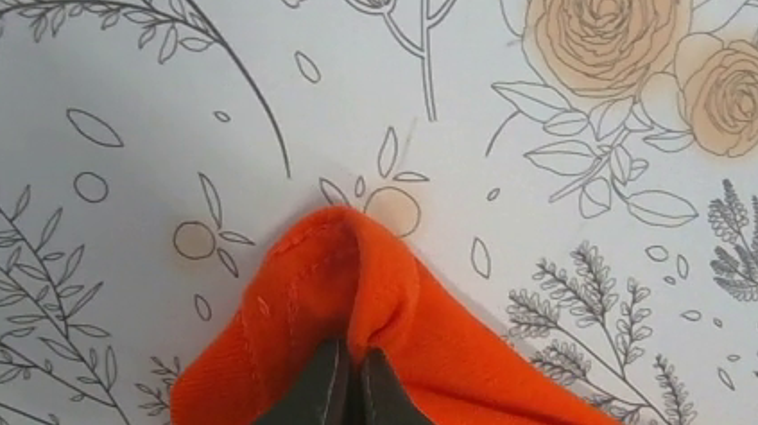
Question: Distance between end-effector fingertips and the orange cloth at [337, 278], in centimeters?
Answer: 1.8 centimeters.

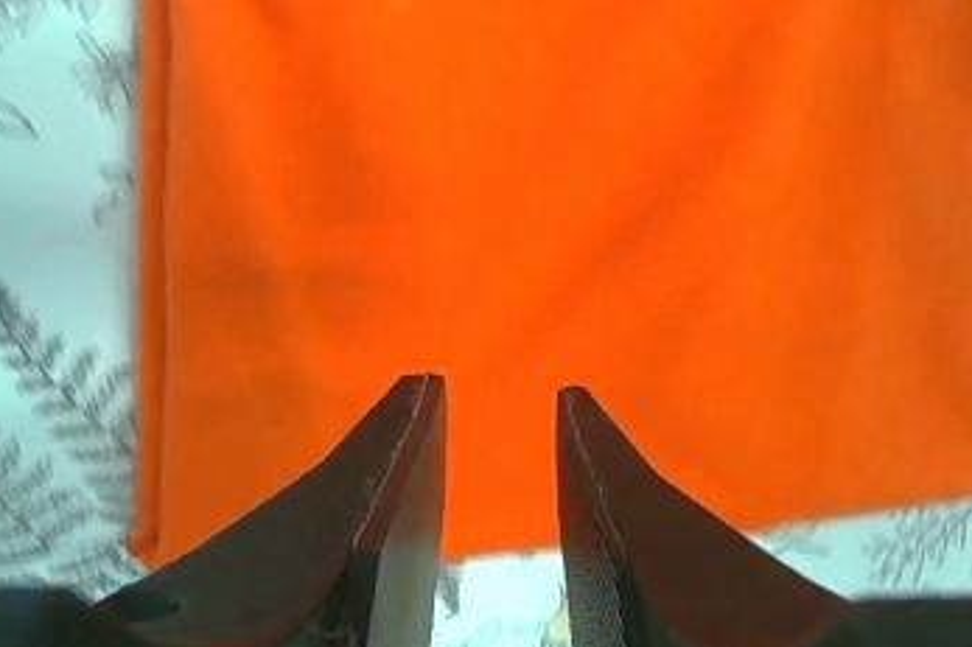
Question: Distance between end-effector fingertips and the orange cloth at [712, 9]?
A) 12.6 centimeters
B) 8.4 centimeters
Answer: B

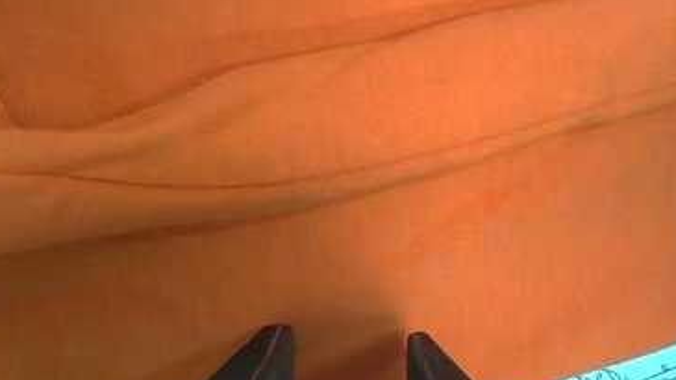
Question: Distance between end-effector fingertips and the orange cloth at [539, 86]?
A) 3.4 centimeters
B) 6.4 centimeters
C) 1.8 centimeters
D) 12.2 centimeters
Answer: B

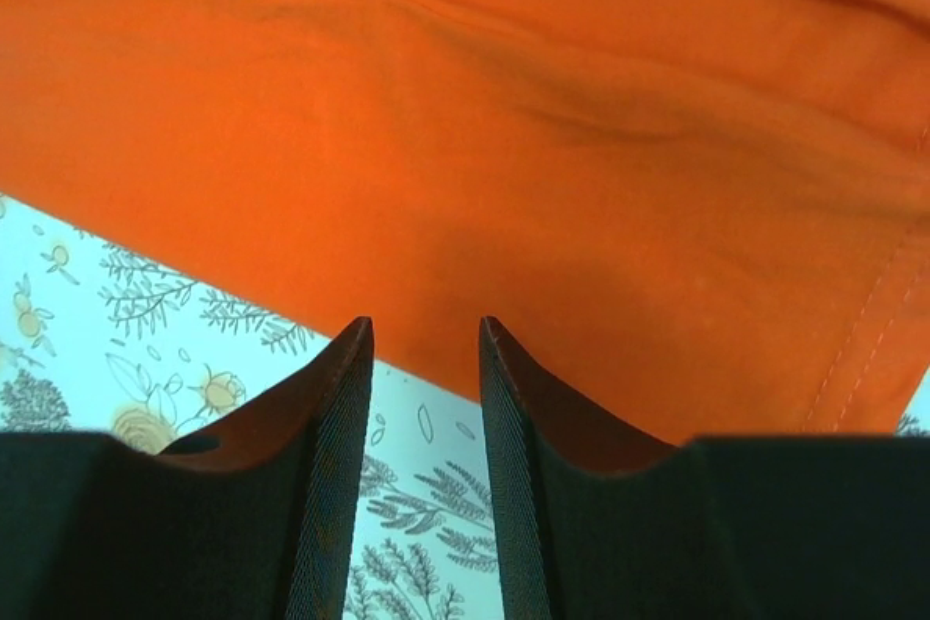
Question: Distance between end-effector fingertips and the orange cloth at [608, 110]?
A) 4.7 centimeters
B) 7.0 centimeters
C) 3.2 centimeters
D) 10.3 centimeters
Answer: B

